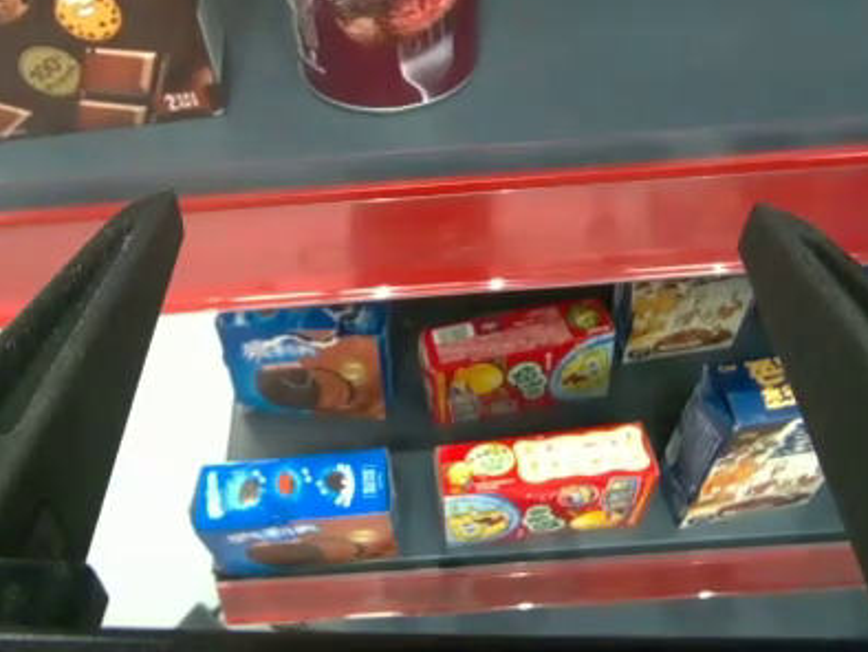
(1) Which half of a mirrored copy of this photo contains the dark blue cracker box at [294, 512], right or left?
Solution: Right
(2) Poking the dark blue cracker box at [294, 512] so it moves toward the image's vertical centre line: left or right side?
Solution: Left
